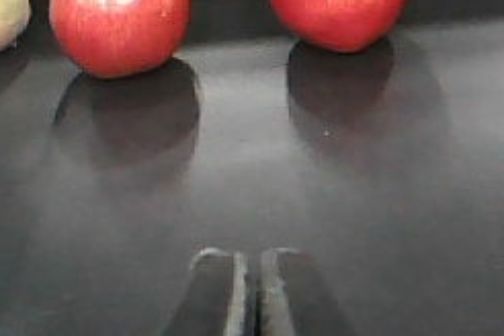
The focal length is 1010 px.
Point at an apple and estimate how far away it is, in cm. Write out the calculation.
Pixel: (117, 9)
Edge pixels: (50, 10), (189, 10)
Span in the image = 189 - 50 = 139 px
Physical span ≈ 9.6 cm
Depth = focal length · physical span / span in the image = 1010 · 9.6 / 139 = 69.8 cm
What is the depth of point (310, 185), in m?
0.588
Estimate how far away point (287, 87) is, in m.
0.693
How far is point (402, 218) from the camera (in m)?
0.549
